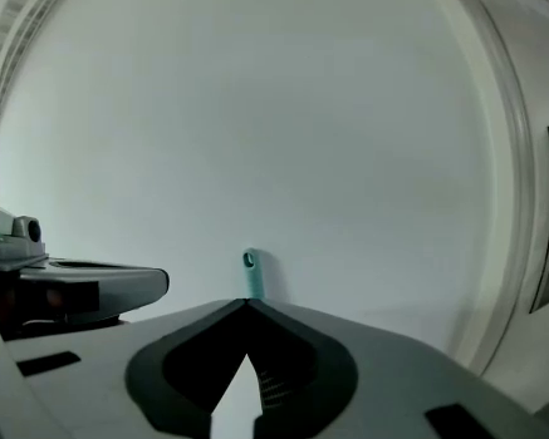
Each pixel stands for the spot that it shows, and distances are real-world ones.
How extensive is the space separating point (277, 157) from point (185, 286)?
0.265m

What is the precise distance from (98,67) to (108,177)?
29.8 centimetres

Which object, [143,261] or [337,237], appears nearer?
[337,237]

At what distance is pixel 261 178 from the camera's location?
24.3 cm

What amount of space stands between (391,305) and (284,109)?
1.002 feet

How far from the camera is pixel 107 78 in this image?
25.8 centimetres

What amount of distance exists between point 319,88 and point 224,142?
5.72 inches

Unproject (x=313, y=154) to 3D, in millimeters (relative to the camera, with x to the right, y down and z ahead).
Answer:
(49, -79, 224)

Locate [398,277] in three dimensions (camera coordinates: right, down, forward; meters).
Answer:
(0.169, 0.081, 0.236)

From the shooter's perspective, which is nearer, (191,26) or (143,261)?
(191,26)

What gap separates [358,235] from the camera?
0.235m

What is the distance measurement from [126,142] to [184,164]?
15.5cm

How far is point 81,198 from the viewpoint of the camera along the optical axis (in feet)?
1.112

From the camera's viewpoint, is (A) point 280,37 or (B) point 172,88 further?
(B) point 172,88

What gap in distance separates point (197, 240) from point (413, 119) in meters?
0.343

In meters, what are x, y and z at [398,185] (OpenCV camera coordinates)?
(0.153, -0.039, 0.212)

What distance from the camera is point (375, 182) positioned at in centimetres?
21.7

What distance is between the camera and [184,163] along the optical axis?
10.26 inches

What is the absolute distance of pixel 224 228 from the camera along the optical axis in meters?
0.269

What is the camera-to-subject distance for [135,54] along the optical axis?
0.235 m

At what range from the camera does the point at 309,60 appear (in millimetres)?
196

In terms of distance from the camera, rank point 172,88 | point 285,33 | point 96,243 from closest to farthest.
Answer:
point 285,33
point 172,88
point 96,243

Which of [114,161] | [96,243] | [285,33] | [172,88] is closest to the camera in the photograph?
[285,33]
